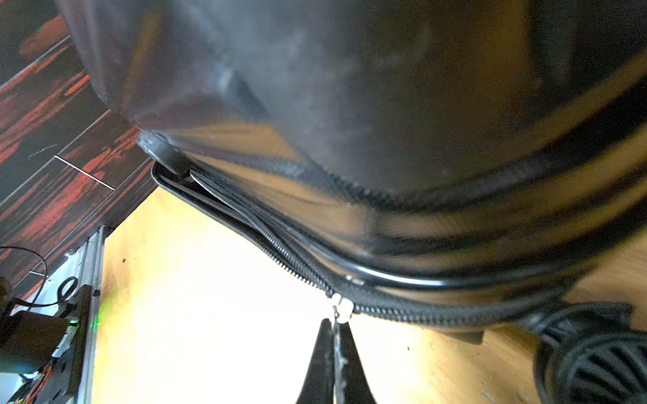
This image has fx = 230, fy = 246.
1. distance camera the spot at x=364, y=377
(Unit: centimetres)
The camera is 7 centimetres from the spot at x=364, y=377.
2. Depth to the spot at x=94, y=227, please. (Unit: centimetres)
Estimated at 54 centimetres.
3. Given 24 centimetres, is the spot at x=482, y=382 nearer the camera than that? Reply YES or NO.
YES.
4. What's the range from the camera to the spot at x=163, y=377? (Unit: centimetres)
23 centimetres.
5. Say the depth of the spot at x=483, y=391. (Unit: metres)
0.12 metres from the camera.
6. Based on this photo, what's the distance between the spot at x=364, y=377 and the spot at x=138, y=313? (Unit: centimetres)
36 centimetres or so.
